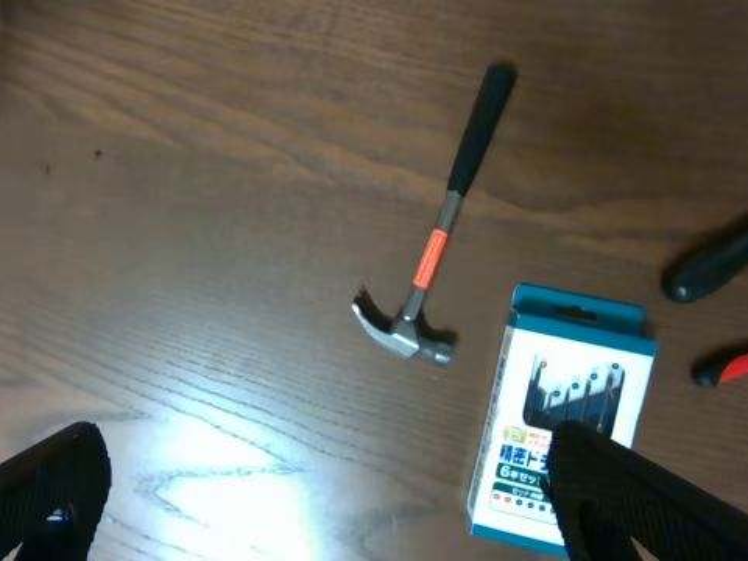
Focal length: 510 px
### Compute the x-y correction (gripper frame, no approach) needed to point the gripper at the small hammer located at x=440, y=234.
2.8 inches right and 1.2 inches down

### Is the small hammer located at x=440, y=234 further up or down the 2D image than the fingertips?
up

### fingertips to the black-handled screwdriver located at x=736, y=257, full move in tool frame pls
9.0 inches right, 1.3 inches down and 7.3 inches forward

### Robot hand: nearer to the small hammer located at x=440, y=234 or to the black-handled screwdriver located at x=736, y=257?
small hammer

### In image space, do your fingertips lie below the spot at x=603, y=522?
no

